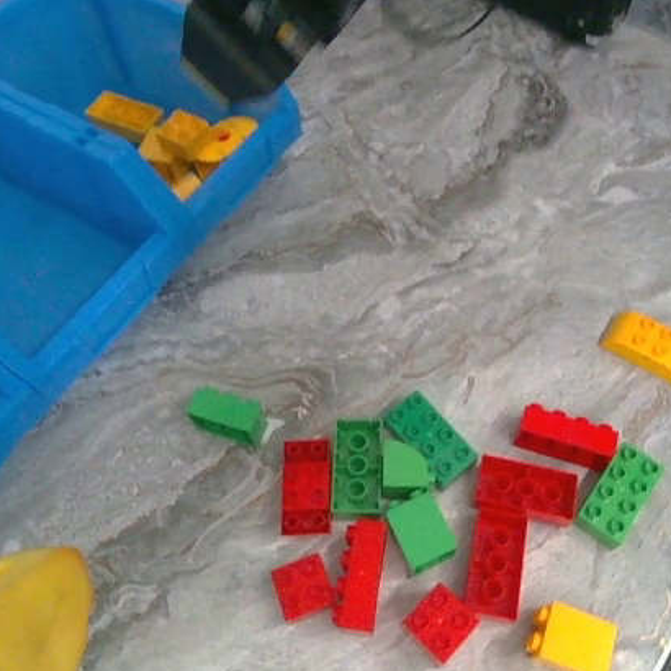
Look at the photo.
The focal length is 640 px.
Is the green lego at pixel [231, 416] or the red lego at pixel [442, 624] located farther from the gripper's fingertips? green lego
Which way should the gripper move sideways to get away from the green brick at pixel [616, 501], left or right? left
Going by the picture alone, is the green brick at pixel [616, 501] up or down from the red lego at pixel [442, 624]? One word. up
